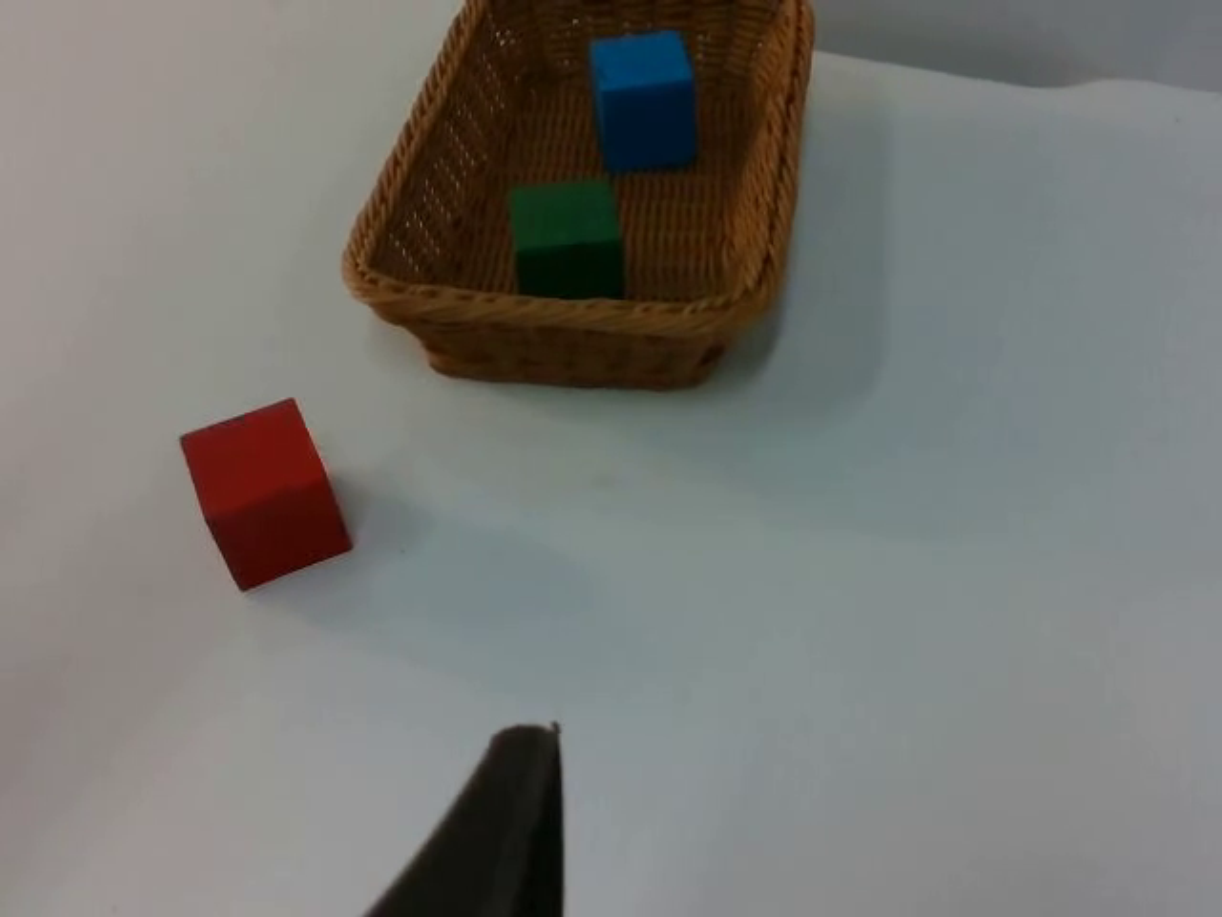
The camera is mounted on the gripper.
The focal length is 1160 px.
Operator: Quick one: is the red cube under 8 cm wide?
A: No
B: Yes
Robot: B
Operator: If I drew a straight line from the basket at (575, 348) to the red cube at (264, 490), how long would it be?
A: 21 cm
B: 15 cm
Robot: B
